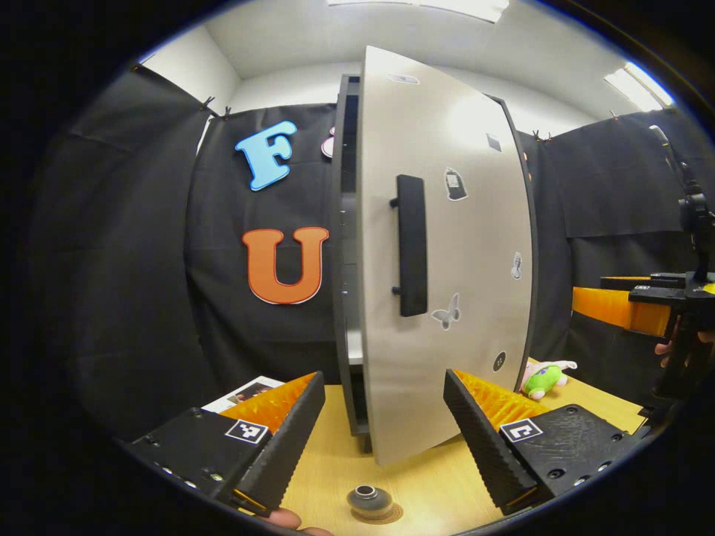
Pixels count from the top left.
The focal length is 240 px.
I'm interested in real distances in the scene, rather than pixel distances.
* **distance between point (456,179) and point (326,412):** 76 centimetres
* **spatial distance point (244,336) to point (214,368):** 25 centimetres
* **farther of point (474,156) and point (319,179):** Point (319,179)
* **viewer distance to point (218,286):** 78 centimetres
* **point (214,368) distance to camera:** 77 centimetres
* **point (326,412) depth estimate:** 61 centimetres
